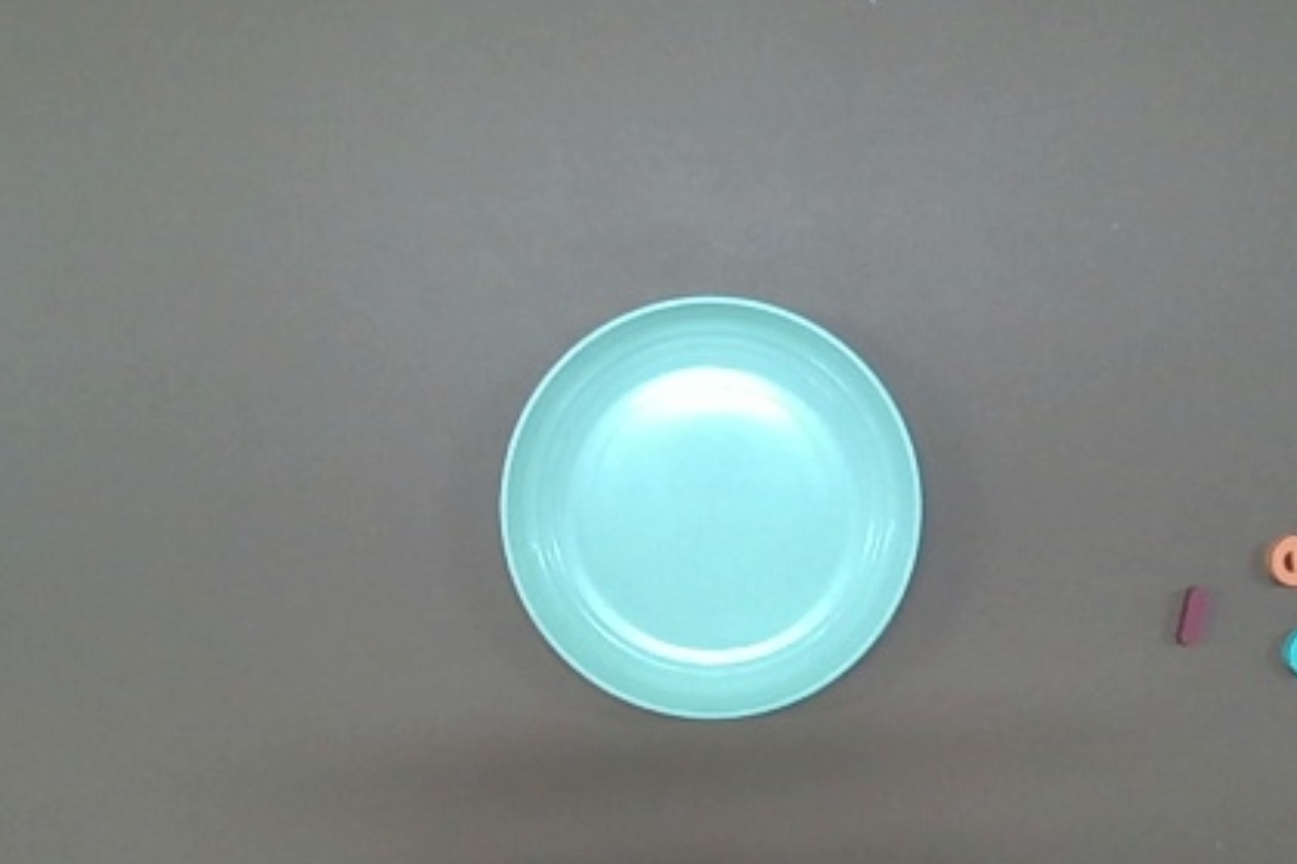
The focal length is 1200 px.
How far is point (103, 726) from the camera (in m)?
0.603
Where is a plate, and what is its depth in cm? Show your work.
Location: (710, 484)
Edges: (711, 298), (711, 716)
Size in the image = 716 − 298 = 418 px
True size ≈ 19.6 cm
Distance = focal length × true size / size in the image = 1200 × 19.6 / 418 = 56.3 cm
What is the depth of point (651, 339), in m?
0.562
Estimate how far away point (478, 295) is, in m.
0.575
